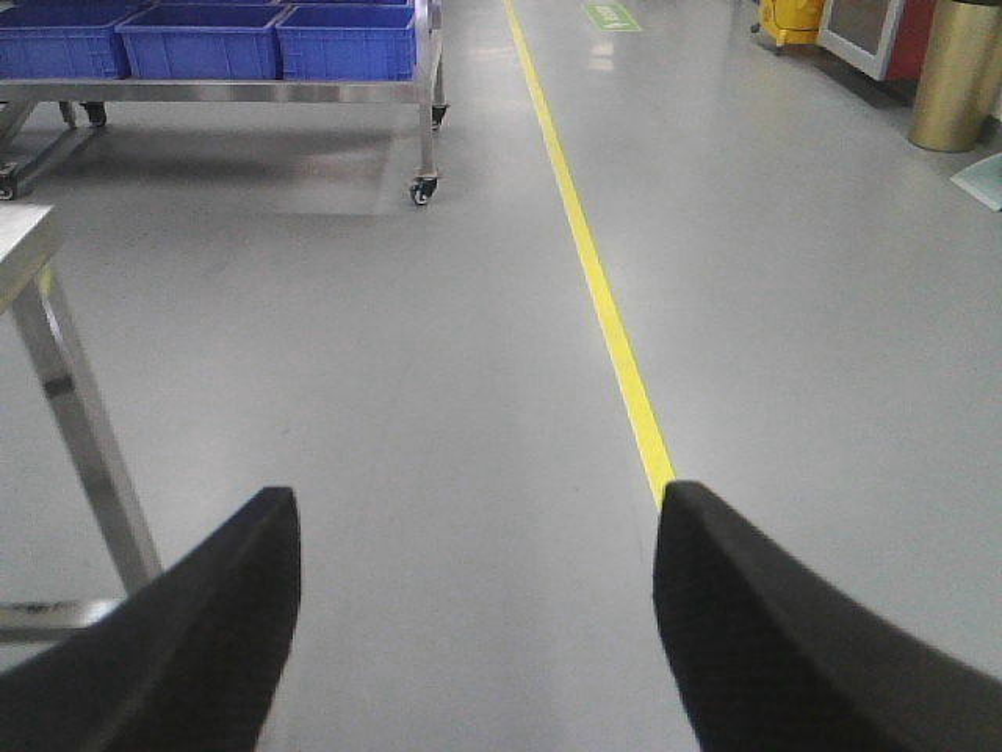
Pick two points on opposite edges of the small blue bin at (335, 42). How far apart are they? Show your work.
Real span ≈ 41.0 cm
Edges: (279, 42), (414, 42)
Apparent span = 414 − 279 = 135 px
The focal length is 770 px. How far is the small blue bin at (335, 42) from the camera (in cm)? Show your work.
Distance from the camera = focal length × real span / apparent span = 770 × 41.0 / 135 = 233.9 cm
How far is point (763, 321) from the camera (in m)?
2.009
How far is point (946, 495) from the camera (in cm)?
150.3
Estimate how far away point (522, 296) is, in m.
2.096
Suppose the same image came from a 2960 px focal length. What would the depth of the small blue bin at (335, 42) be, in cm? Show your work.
Distance from the camera = focal length × real span / apparent span = 2960 × 41.0 / 135 = 899.0 cm
